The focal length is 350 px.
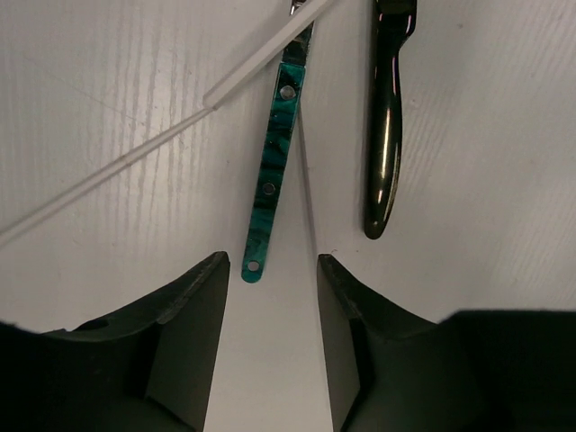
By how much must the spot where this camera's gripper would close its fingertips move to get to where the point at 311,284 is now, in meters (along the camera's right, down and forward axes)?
(0.022, 0.021, 0.060)

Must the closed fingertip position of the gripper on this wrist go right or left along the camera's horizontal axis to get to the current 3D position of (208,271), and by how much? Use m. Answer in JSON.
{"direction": "left", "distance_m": 0.020}

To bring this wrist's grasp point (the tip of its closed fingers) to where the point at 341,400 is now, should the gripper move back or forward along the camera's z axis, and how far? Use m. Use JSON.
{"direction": "back", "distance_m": 0.062}

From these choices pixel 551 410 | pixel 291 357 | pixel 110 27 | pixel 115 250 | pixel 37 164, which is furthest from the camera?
pixel 291 357

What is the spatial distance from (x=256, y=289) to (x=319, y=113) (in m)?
0.106

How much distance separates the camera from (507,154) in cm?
18.4

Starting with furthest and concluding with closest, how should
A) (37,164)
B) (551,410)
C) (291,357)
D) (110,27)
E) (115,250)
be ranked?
(291,357)
(115,250)
(37,164)
(110,27)
(551,410)

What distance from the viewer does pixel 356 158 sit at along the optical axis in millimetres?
181

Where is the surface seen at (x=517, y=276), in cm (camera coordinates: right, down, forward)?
(14.4, 3.4, 21.6)

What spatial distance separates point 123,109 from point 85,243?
7.7cm

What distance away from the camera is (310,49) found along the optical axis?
15.9 centimetres

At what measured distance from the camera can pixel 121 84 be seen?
0.527ft

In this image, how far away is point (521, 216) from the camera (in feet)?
0.655

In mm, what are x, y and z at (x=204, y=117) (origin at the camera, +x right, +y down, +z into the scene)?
(-38, -50, 168)

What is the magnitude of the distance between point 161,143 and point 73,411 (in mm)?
142

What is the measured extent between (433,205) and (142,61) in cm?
16.3

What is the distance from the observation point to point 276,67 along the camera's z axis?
0.162 m

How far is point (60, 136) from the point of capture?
0.168 metres

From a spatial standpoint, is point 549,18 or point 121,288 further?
point 121,288

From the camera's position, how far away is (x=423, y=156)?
0.598 feet

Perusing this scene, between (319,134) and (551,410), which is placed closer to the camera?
(551,410)

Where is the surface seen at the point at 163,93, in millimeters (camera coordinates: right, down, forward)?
(-57, -60, 163)

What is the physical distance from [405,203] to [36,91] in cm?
19.0

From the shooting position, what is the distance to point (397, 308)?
0.088m

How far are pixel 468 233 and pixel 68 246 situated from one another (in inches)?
8.86

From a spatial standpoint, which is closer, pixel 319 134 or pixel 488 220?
pixel 319 134

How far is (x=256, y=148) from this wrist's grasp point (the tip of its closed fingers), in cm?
6.0
